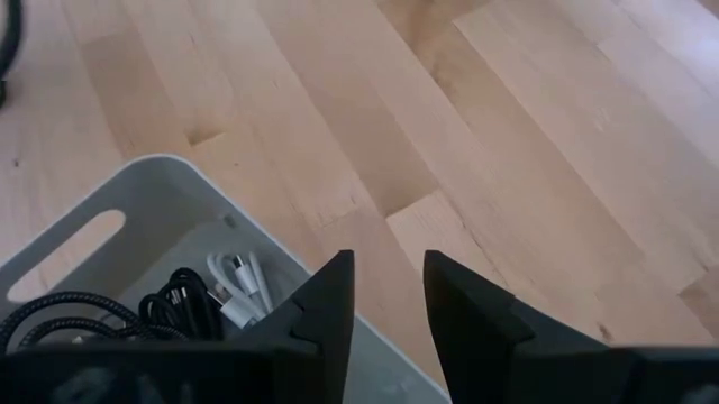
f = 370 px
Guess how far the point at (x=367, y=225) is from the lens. 0.250 meters
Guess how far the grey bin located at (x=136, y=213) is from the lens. 0.194 meters
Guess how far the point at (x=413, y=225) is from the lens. 0.251 meters
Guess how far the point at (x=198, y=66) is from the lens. 0.292 meters
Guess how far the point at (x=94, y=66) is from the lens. 0.290 meters
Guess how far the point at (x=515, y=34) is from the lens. 0.311 meters
